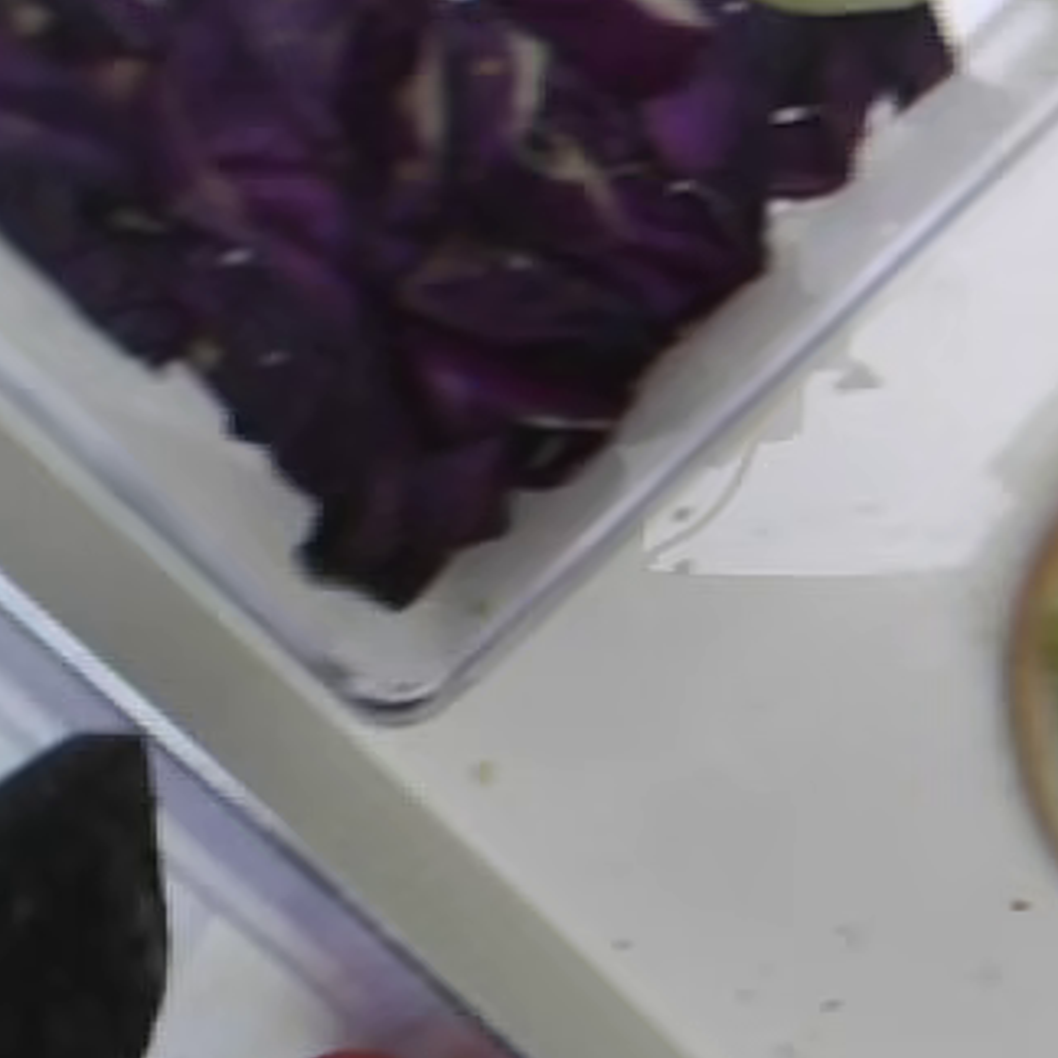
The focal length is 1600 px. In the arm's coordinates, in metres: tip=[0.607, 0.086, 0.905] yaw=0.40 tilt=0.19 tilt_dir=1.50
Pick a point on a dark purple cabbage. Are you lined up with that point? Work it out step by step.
Dark purple cabbage: pixel (321, 80)
Going straight down, the gripper lands at: (622, 504)
Error right in the picture ≈ -0.037 m
Error up in the picture ≈ 0.058 m
Picture right, in the arm's axes = (cos(yaw), sin(yaw)) = (cos(0.40), sin(0.40)) = (0.921, 0.389)
Picture up, in the arm's axes = (-sin(yaw), cos(yaw)) = (-0.389, 0.921)
Move = error right × picture right + error up × picture up = -0.037 × (0.921, 0.389) + 0.058 × (-0.389, 0.921) = (-0.057, 0.039) m
Goal = tip + move = (0.607, 0.086) + (-0.057, 0.039) = (0.550, 0.125) m
Distance to move = √((-0.057)² + 0.039²) = 0.069 m
Lined up (within 0.02 m)? 0.069 ≥ 0.02, so no
